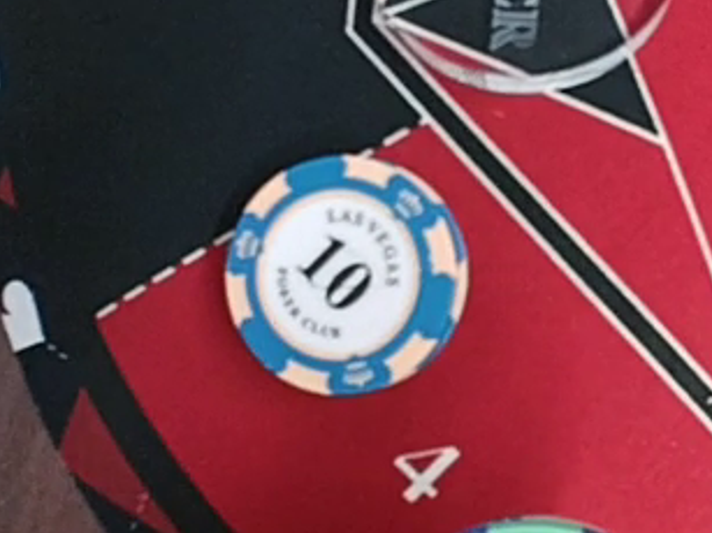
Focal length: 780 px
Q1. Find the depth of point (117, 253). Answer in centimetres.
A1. 15.7 cm

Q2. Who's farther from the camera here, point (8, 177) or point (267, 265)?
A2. Point (8, 177)

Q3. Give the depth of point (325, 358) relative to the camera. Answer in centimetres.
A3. 13.0 cm

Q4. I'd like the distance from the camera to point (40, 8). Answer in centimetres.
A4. 16.7 cm

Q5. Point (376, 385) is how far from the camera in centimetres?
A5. 12.7 cm

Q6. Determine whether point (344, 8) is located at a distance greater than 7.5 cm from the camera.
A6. Yes

